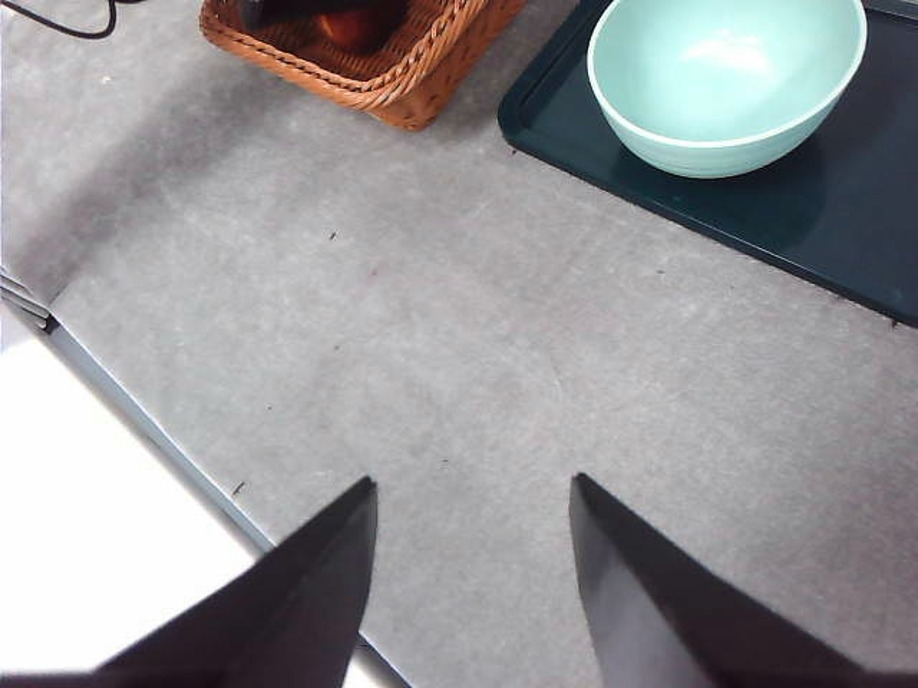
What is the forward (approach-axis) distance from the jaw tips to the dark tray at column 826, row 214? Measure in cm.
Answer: 20.6cm
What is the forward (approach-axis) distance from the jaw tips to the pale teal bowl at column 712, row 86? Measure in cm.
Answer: 27.5cm
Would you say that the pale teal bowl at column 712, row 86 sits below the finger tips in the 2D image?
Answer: no
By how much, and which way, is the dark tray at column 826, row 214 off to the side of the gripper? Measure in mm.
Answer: right: 169mm
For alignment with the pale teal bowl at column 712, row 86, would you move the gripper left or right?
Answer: right
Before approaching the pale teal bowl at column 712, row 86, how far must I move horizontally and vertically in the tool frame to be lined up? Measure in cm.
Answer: right: 13.1cm; up: 7.4cm
